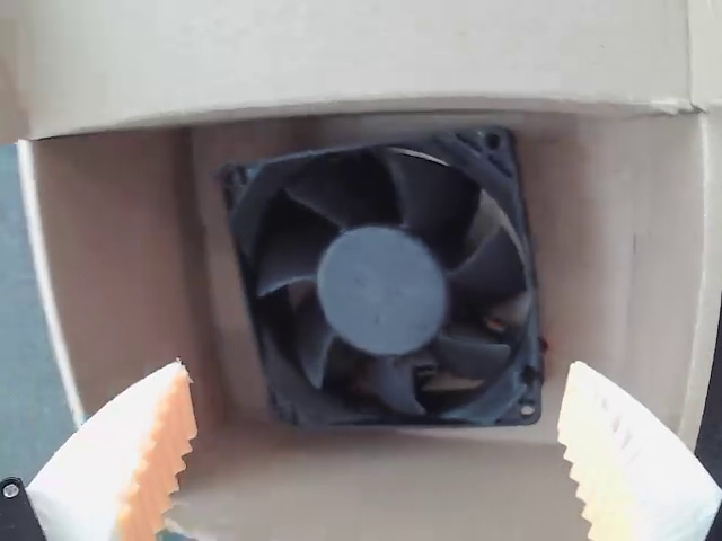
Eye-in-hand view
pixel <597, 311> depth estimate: 20.3 centimetres
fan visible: yes
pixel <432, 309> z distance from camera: 18.9 centimetres
